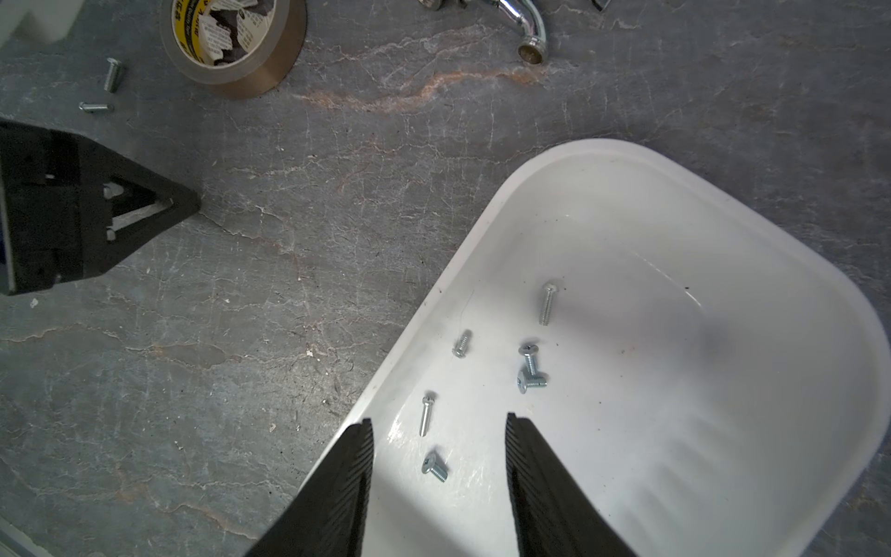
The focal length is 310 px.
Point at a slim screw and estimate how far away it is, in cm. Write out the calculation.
Location: (428, 401)
Endpoints: (424, 435), (428, 396)
Size in pixels = √((428 − 424)² + (435 − 396)²) = 39 px
True size ≈ 2.3 cm
Distance from the camera = focal length × true size ÷ size in pixels = 310 × 2.3 ÷ 39 = 18.3 cm
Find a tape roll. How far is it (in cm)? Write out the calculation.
Location: (270, 33)
Endpoints: (165, 49), (300, 49)
Size in pixels = 300 − 165 = 135 px
True size ≈ 9.5 cm
Distance from the camera = focal length × true size ÷ size in pixels = 310 × 9.5 ÷ 135 = 21.8 cm
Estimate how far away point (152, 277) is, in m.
0.233
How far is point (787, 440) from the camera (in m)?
0.132
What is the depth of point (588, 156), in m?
0.132
